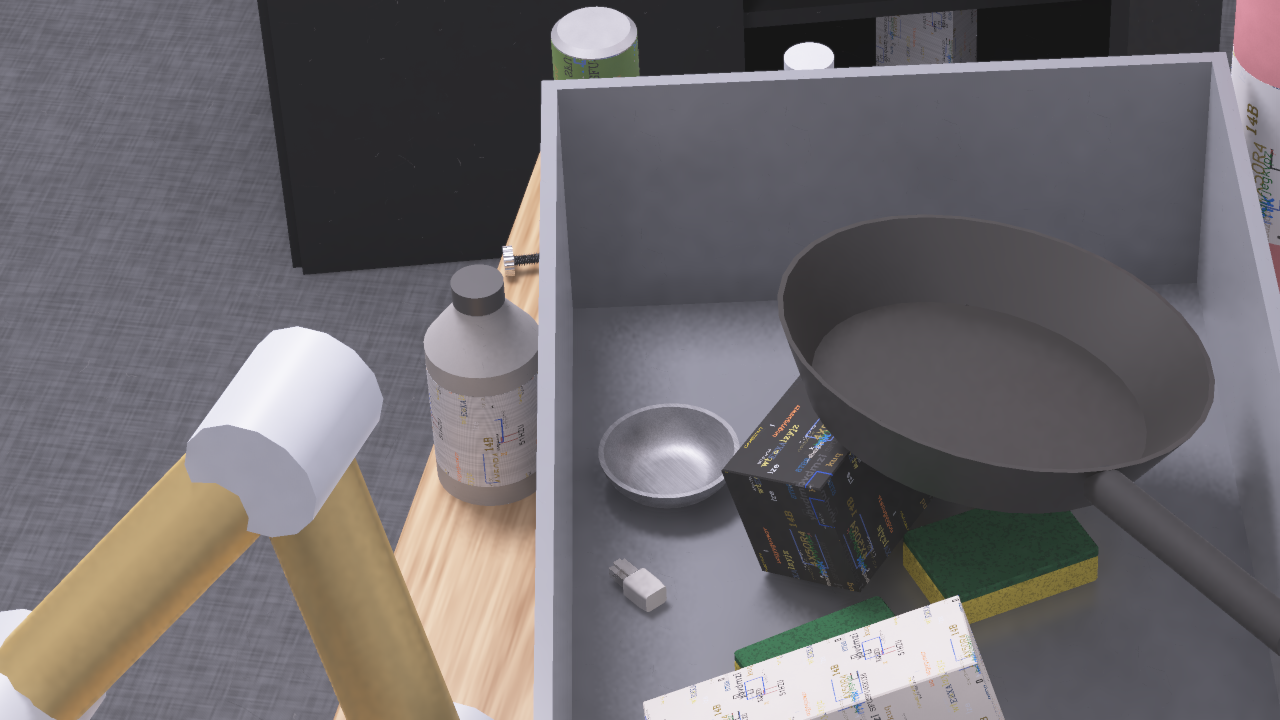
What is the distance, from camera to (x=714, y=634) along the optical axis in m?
2.074

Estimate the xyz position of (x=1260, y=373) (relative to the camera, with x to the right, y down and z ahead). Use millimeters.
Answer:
(338, 7, 2036)

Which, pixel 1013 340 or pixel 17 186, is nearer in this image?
pixel 1013 340

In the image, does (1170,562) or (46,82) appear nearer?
(1170,562)

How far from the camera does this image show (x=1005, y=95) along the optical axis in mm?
2192

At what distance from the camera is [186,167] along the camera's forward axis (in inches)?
137.08

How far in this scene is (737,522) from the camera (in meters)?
2.142

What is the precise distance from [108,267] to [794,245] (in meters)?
1.250

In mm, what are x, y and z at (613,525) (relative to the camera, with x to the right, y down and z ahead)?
(-15, 95, 2145)

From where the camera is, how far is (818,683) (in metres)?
1.833

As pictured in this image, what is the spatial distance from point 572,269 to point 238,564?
87.8 centimetres

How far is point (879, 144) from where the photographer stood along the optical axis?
221.4 cm

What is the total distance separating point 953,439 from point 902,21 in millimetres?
1424

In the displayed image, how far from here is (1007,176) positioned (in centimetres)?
223.1

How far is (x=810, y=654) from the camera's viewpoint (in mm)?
1857

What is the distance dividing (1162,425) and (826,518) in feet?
0.618

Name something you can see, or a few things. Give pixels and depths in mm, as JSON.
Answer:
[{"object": "pan", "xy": [1009, 379], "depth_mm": 2052}, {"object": "plug", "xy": [638, 585], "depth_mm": 2087}]

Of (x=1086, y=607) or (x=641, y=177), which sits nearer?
(x=1086, y=607)
